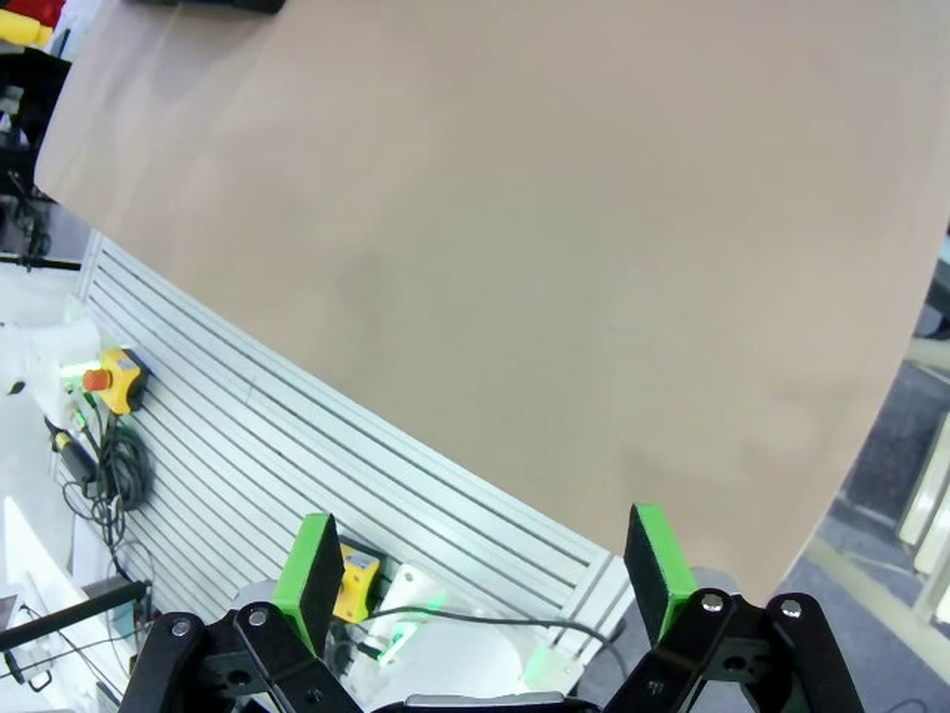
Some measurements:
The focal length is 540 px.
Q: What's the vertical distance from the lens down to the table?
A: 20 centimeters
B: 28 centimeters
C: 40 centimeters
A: C
